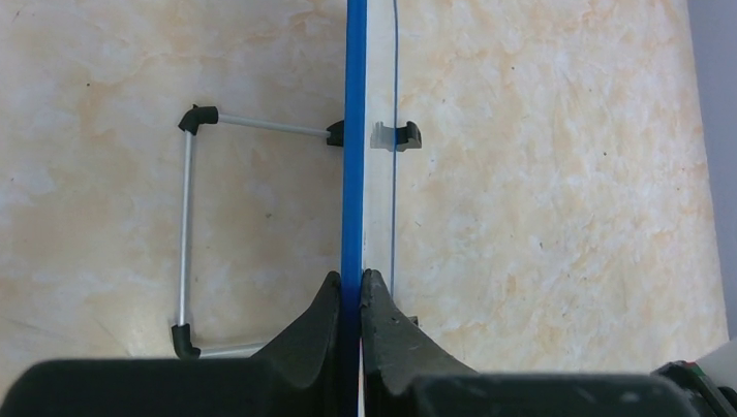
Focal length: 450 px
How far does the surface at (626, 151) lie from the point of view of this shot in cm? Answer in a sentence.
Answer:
That's 54.4 cm.
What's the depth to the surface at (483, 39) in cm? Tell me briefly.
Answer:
Maybe 42.2 cm.
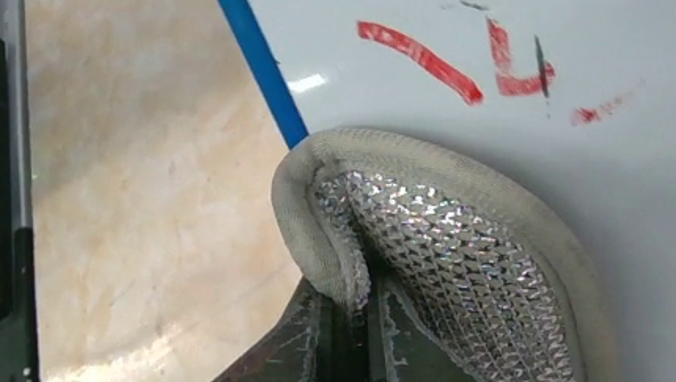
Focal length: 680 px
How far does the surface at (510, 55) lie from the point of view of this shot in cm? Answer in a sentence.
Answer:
That's 12.7 cm.
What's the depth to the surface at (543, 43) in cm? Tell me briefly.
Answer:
Maybe 12.5 cm.
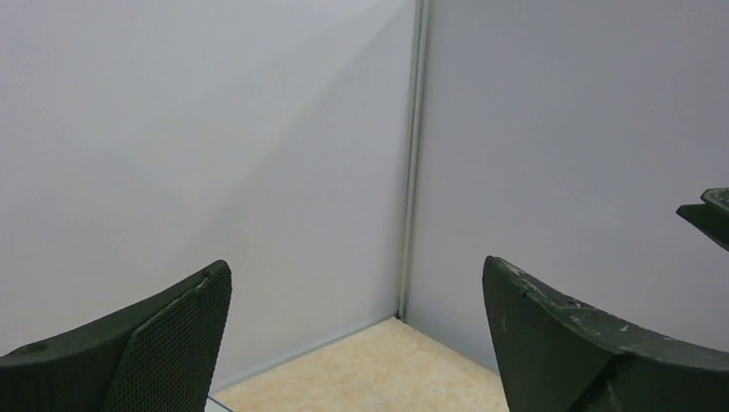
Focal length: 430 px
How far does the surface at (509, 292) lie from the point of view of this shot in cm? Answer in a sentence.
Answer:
That's 12.1 cm.
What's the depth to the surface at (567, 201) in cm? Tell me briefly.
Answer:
Maybe 90.4 cm.
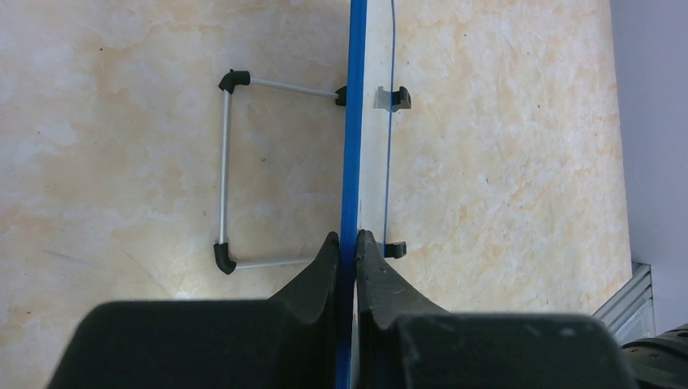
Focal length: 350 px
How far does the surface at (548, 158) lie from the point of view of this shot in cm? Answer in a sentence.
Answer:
That's 51.1 cm.
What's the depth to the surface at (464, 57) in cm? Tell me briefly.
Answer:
Maybe 41.2 cm.
